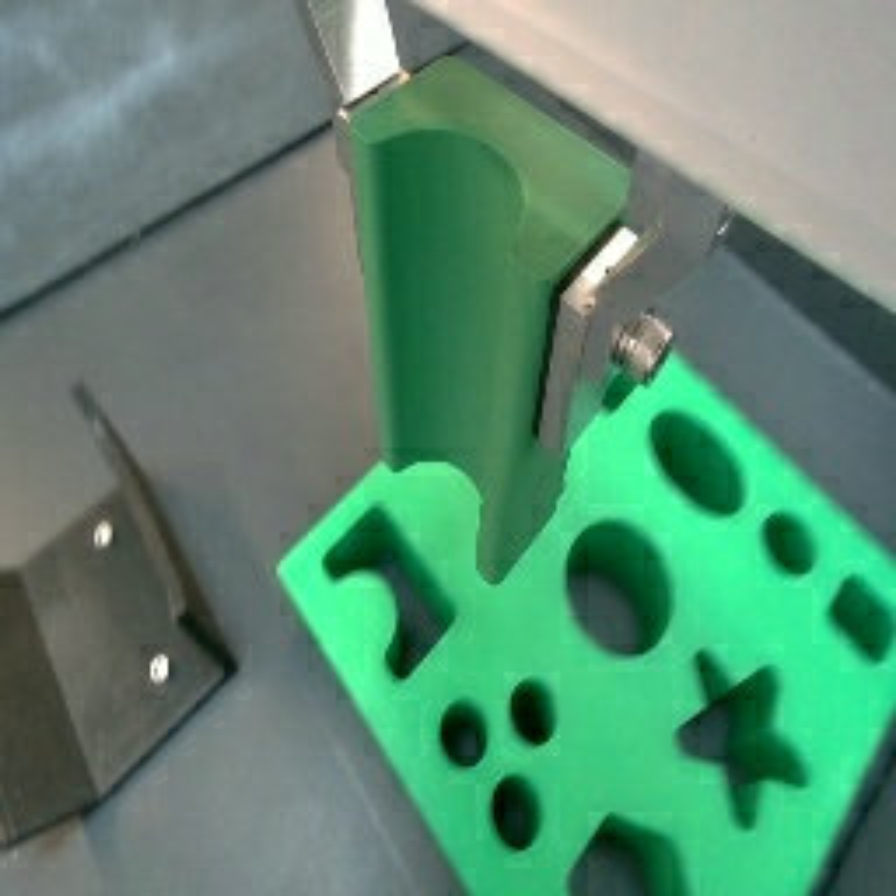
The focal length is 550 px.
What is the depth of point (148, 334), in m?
0.390
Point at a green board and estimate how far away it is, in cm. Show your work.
Position in the image: (498, 715)
Endpoints: (410, 789), (850, 521)
Apparent size = √((850 − 410)² + (789 − 521)²) = 515 px
Real size ≈ 24.3 cm
Depth = focal length × real size ÷ apparent size = 550 × 24.3 ÷ 515 = 26.0 cm
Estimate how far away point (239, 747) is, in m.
0.282
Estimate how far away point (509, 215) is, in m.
0.122
